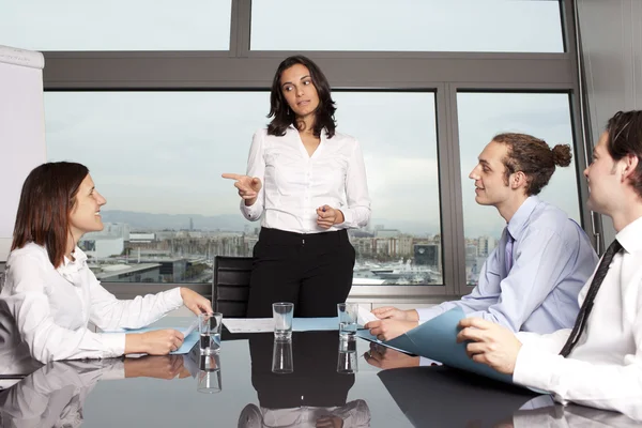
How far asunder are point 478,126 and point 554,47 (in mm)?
715

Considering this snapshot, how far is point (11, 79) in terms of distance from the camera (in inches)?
111

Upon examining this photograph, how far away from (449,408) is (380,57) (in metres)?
2.90

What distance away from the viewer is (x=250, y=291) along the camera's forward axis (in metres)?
2.18

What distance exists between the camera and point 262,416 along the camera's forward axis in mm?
788

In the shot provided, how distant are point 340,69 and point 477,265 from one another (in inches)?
58.2

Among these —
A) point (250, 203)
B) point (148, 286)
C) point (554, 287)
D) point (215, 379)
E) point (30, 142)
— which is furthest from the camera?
point (148, 286)

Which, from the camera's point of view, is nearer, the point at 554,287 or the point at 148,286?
the point at 554,287

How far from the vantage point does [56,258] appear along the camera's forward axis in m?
1.54

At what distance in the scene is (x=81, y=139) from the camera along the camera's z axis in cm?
354

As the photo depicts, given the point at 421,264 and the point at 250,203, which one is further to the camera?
the point at 421,264

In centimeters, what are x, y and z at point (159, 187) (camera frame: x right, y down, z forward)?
(-102, -17, 352)

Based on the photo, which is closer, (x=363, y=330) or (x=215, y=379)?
(x=215, y=379)

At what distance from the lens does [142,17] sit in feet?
11.6

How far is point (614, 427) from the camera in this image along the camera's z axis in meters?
0.77

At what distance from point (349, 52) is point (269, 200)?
1509 mm

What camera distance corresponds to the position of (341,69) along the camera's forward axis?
3.43m

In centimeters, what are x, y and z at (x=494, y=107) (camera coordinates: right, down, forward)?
(111, -68, 355)

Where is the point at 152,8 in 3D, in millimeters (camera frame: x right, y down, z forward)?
(-1076, -1315, 3553)

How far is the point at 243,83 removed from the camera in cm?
343

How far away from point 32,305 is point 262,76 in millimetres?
2385

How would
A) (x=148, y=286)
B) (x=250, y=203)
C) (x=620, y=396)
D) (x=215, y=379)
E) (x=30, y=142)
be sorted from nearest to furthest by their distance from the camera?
1. (x=620, y=396)
2. (x=215, y=379)
3. (x=250, y=203)
4. (x=30, y=142)
5. (x=148, y=286)

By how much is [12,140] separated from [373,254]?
82.5 inches
